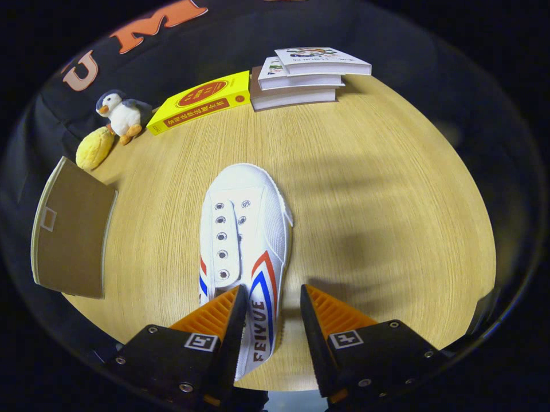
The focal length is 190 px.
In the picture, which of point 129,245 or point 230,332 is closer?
point 230,332

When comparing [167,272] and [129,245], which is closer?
[167,272]

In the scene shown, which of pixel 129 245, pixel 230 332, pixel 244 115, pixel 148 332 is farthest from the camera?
pixel 244 115

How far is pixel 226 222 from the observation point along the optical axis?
165 millimetres

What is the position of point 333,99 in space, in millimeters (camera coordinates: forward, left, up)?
(290, -112, 233)

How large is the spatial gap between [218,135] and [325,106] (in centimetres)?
20.1

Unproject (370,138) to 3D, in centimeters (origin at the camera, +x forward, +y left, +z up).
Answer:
(23.5, -14.1, 11.6)

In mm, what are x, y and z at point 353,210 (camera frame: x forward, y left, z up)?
(191, -85, -5)

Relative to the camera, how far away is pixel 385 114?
256 mm

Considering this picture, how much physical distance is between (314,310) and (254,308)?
0.05 meters

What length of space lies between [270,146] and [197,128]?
0.612 ft

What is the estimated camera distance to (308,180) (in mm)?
220

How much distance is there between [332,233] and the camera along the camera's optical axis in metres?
0.18

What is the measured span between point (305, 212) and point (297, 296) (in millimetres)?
101

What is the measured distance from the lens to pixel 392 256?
159 millimetres

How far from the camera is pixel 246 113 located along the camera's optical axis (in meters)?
0.32

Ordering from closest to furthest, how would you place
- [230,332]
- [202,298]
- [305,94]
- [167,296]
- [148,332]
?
[148,332], [230,332], [202,298], [167,296], [305,94]

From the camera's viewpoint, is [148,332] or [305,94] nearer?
[148,332]

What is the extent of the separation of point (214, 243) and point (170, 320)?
146 millimetres

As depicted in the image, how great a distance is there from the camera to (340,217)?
190 millimetres

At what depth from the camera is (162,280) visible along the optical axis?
19.2 centimetres

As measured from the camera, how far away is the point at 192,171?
0.27 meters

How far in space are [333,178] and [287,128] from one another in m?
0.13
